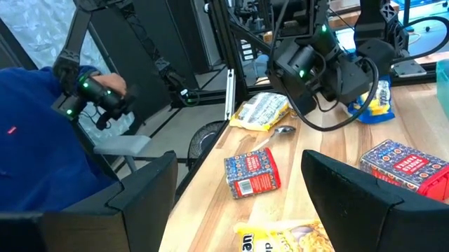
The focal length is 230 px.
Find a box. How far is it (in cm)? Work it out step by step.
Position in the image: (253, 178)
Edge pixels: (227, 180), (276, 167)
Apparent span = √((276 − 227)² + (180 − 167)²) = 51 px
Real span ≈ 7.9 cm
Depth = focal length × real span / apparent span = 230 × 7.9 / 51 = 35.6 cm
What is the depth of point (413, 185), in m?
0.26
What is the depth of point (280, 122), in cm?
54.1
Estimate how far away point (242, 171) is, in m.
0.36
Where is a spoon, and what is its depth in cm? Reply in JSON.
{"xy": [285, 129], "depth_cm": 49.3}
